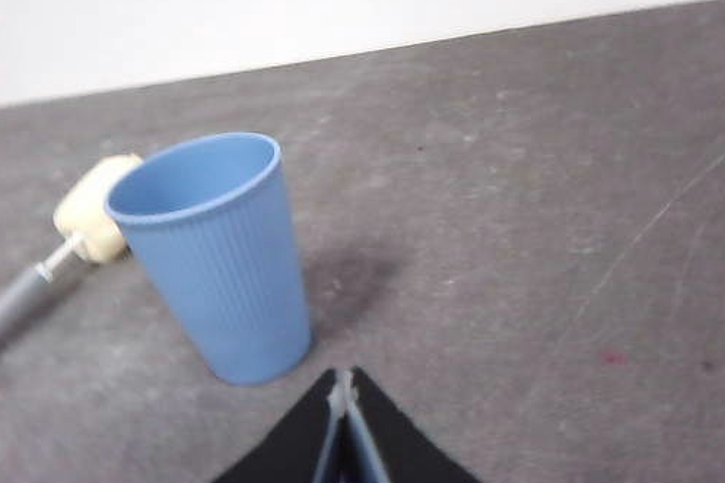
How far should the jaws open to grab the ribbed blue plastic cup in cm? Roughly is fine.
7 cm.
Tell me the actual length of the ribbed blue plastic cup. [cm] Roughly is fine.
12 cm.
